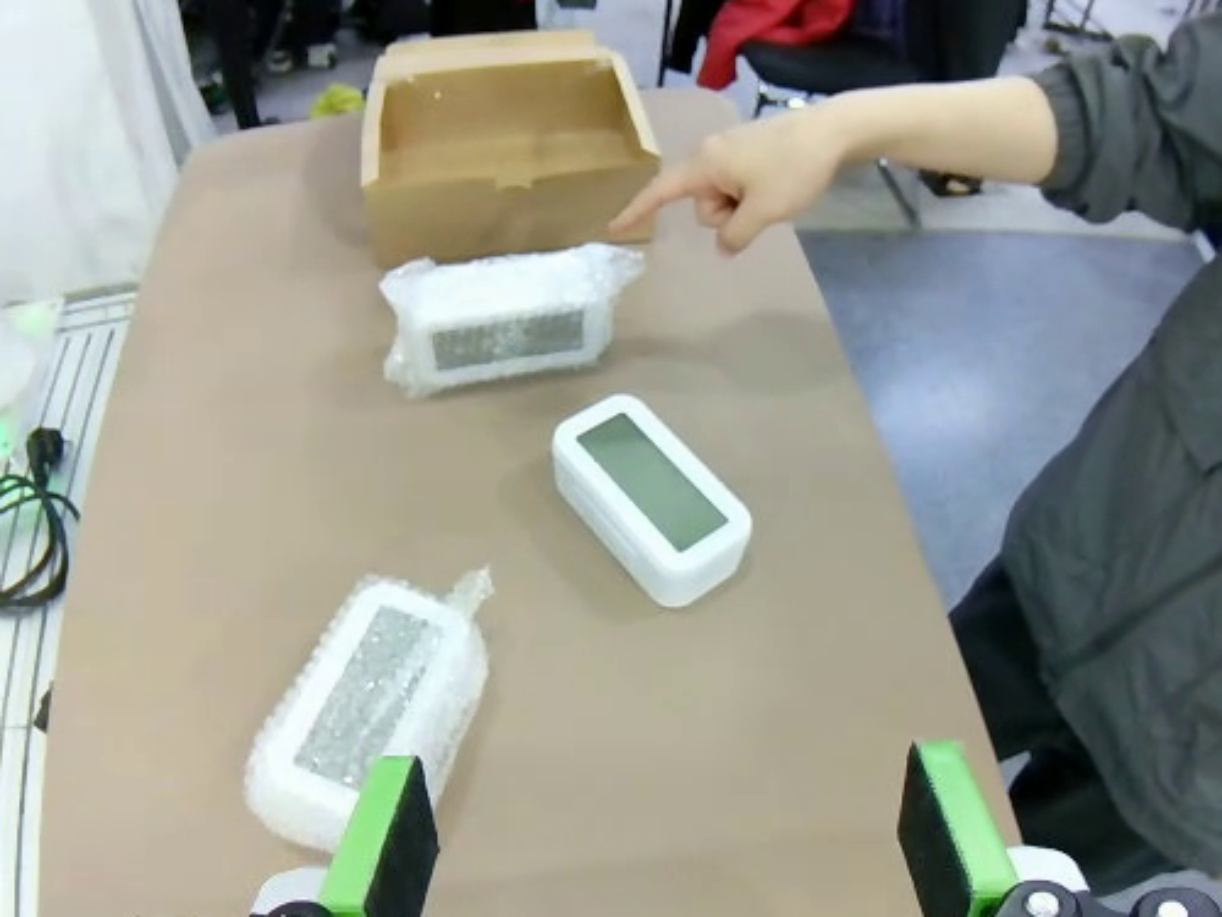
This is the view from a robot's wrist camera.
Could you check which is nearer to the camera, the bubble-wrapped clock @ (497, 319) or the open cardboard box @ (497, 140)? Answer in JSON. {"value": "bubble-wrapped clock"}
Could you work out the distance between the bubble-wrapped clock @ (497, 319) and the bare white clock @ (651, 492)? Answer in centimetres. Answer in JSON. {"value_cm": 16.7}
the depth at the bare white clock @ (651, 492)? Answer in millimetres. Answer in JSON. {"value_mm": 548}
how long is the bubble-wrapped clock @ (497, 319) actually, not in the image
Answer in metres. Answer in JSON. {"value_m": 0.153}
